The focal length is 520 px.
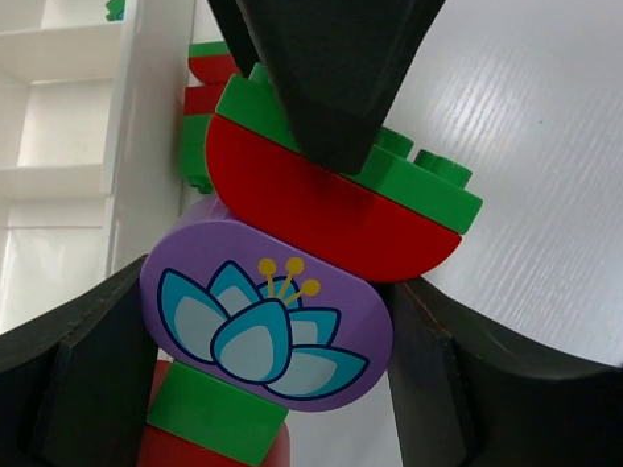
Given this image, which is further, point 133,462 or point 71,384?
point 133,462

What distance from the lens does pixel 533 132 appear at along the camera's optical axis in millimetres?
301

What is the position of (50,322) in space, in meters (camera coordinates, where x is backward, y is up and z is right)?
(-0.095, -0.017, -0.049)

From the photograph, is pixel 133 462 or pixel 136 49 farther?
pixel 136 49

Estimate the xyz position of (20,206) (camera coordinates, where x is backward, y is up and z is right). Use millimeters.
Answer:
(-345, 19, -199)

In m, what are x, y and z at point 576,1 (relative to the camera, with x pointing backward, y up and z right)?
(-0.311, 0.141, 0.161)

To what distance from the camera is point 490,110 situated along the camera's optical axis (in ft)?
1.010

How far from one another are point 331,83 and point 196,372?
8.1cm

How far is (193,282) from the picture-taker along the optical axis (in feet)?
0.393

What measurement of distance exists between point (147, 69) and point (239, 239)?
19.5 centimetres

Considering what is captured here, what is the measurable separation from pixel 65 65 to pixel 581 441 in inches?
14.54

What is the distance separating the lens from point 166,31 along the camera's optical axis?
30.2 cm

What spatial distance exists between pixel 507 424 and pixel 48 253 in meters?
0.341

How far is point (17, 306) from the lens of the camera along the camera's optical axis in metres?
0.336

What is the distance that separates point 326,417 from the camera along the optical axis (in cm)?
29.2

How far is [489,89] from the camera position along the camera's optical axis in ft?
1.017

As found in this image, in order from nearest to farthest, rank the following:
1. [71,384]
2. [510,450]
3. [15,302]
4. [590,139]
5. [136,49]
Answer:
[510,450], [71,384], [136,49], [590,139], [15,302]

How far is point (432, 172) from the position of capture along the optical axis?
0.390ft

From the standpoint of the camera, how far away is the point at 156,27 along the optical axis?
11.25 inches

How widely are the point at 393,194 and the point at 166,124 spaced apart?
0.722 ft

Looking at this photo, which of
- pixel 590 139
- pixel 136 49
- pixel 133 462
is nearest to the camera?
pixel 133 462

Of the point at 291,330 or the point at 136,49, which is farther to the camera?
the point at 136,49

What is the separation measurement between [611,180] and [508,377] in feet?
0.892
